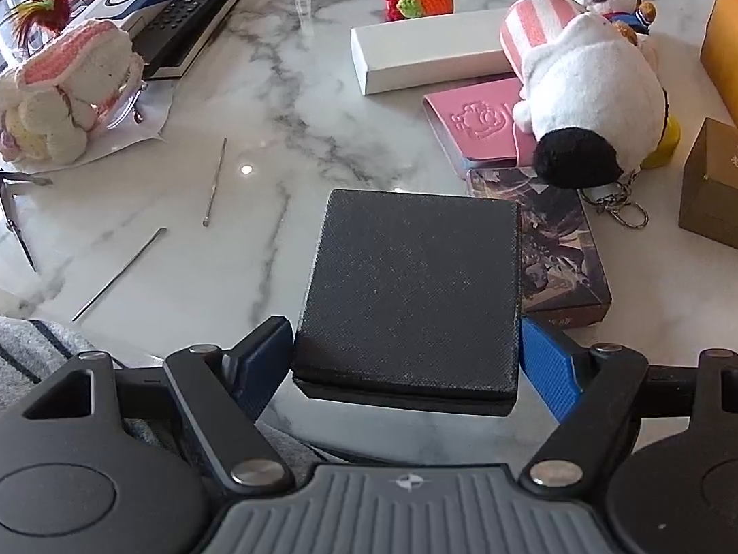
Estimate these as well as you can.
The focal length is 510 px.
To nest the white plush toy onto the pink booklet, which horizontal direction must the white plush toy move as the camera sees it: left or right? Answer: Left
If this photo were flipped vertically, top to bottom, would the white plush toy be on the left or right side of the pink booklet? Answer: Right
